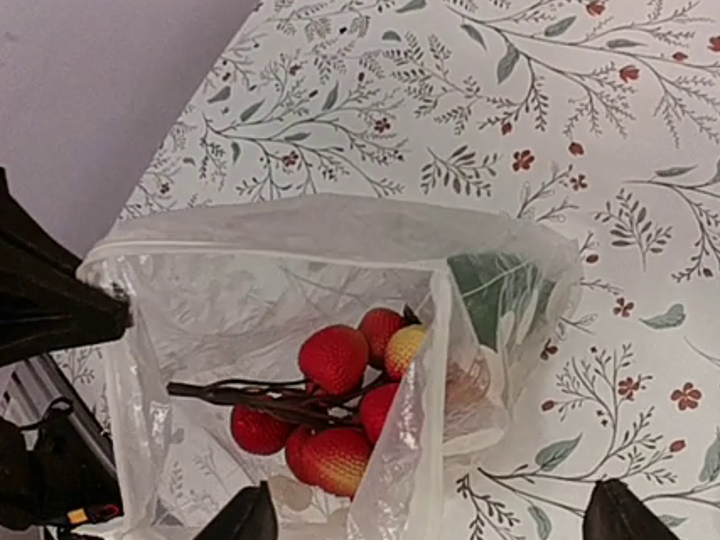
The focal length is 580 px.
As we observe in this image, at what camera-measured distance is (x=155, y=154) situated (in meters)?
0.610

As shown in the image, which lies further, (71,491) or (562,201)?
(71,491)

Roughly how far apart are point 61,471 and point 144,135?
0.382 meters

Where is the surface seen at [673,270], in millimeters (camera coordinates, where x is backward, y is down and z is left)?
(-316, 3, -191)

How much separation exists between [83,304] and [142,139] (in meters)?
0.519

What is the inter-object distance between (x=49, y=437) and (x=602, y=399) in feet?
1.702

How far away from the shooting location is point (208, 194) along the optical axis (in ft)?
1.771

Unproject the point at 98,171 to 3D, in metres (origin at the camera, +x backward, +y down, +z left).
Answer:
(-0.609, -0.106, 0.302)

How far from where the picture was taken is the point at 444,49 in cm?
45.9

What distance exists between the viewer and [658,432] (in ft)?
0.961

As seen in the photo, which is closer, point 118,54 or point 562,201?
point 562,201

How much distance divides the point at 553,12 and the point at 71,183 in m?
0.525

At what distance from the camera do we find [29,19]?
483 mm

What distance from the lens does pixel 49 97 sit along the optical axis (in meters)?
0.534

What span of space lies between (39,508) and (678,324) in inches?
19.69

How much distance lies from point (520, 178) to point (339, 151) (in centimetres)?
16.1

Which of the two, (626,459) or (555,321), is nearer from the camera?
(626,459)

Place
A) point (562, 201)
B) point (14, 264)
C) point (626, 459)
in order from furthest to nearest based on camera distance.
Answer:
point (562, 201) → point (626, 459) → point (14, 264)

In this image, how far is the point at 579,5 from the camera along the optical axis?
1.340 ft

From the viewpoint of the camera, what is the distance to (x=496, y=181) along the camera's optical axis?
1.300 ft

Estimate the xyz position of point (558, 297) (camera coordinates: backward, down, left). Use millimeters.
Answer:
(-337, 18, -121)

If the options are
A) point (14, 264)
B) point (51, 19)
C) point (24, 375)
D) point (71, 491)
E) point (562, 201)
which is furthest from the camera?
point (24, 375)

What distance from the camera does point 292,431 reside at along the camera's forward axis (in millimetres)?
320
